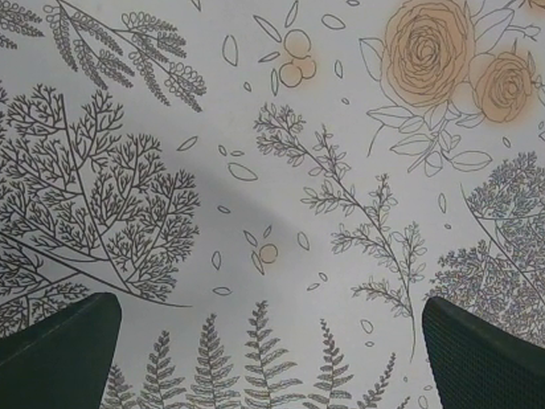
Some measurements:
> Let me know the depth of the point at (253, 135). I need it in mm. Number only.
174
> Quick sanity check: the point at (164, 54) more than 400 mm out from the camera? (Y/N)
N
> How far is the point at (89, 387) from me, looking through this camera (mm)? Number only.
125
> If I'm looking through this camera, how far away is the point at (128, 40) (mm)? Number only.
153
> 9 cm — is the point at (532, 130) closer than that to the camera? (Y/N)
N
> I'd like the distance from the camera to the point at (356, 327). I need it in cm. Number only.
21.2
